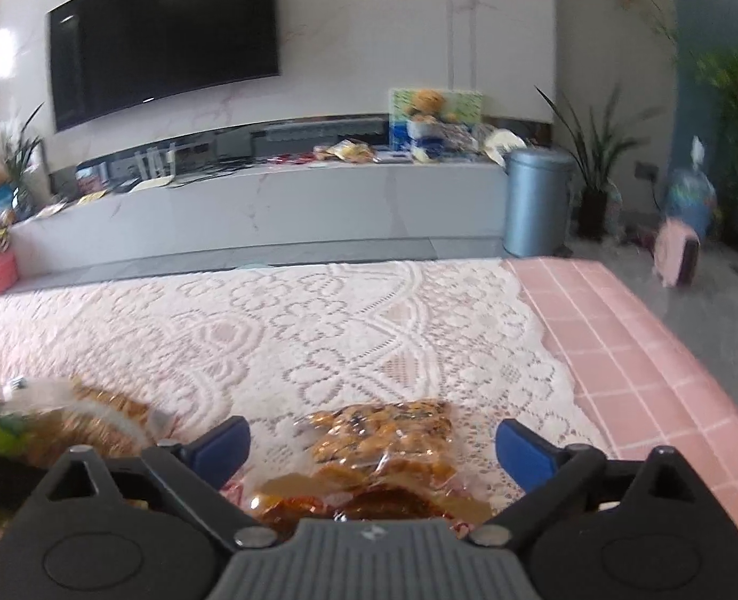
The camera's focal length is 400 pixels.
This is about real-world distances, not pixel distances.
Distance from the point at x=32, y=363 to the point at x=712, y=323?
Answer: 1663 millimetres.
How far is the point at x=263, y=101 from where the picture was taken?
Answer: 1547 millimetres.
How much more remote from the camera is the point at x=662, y=289 than the point at x=712, y=323?
Answer: 207 millimetres.
At what distance from the camera does the point at x=315, y=410 appear?
Answer: 227 millimetres.
Which is the more faraway one, the point at x=32, y=363 or the point at x=218, y=255?
Answer: The point at x=218, y=255.
Can you tell how far the point at x=554, y=434 is from the camera?
Answer: 200 millimetres.
